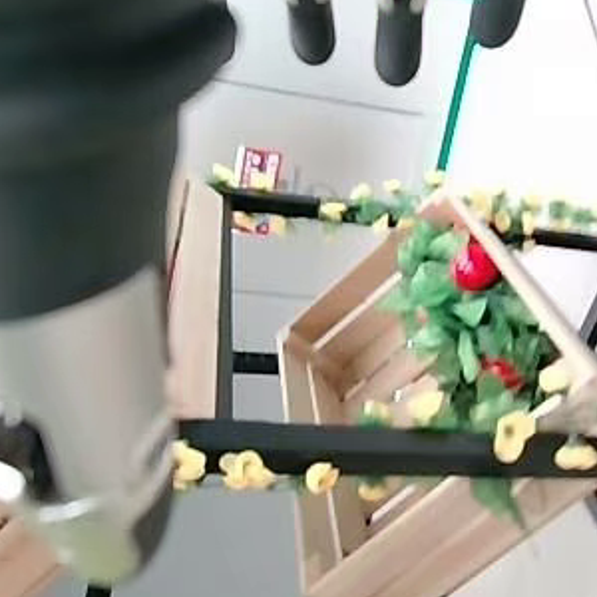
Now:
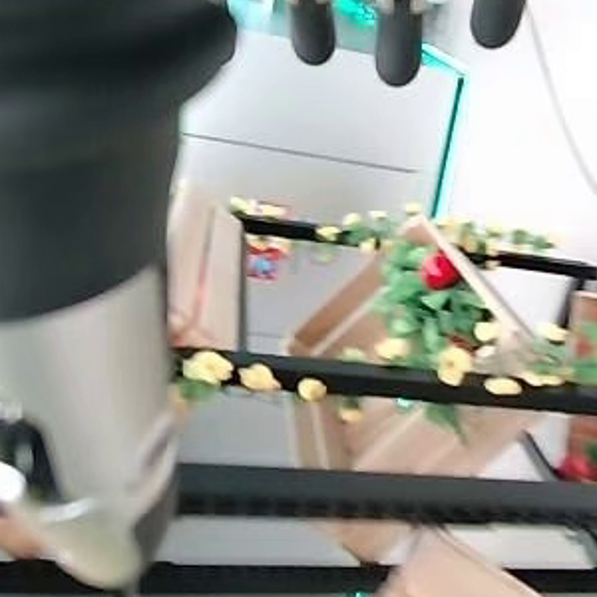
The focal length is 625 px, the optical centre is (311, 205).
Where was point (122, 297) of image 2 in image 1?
on the gripper
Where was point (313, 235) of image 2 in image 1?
[314, 213]
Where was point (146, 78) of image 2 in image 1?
on the gripper
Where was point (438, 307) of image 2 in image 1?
[476, 321]
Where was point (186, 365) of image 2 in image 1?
hidden
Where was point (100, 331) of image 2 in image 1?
on the gripper
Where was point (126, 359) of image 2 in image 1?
on the gripper
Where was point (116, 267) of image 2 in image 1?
on the gripper
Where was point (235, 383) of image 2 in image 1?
[212, 478]
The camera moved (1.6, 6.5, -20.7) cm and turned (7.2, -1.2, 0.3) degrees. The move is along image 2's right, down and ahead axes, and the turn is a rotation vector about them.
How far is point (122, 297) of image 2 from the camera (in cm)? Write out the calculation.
In image 1: it moves with the camera, so can't triangulate
Depth by eye ≈ 7.3 cm
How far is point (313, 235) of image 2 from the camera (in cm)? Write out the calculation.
In image 1: (314, 213)
Lens distortion: small
With the camera's turn undone = (314, 213) rotated by (-7.2, 1.2, -0.3) degrees = (327, 292)
Parallax in y = 292 − 235 = 57 px
Pixels from centre = 292 − 205 = 87 px
Depth = (focal length × move down − pixels from centre × move ahead) / parallax = (625 × 6.5 − 87 × (-20.7)) / 57 = (4062.5 − (-1800.9)) / 57 = 5863.4 / 57 = 102.9 cm
